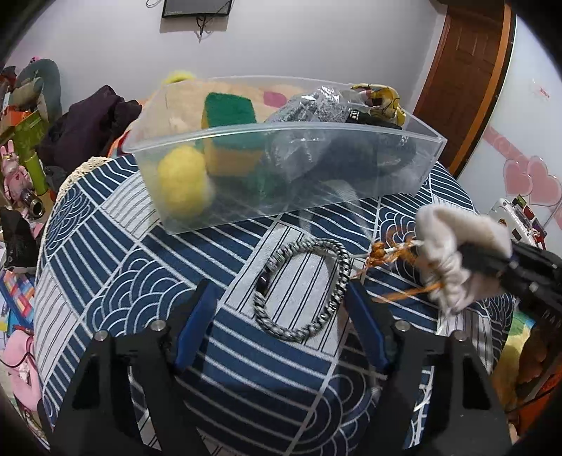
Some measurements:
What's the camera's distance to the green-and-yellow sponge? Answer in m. 0.128 m
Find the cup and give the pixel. I can't spot any cup.
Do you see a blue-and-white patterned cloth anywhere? yes
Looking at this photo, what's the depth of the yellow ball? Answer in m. 0.108 m
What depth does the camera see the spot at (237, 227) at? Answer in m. 0.150 m
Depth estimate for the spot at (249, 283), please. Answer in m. 0.126 m
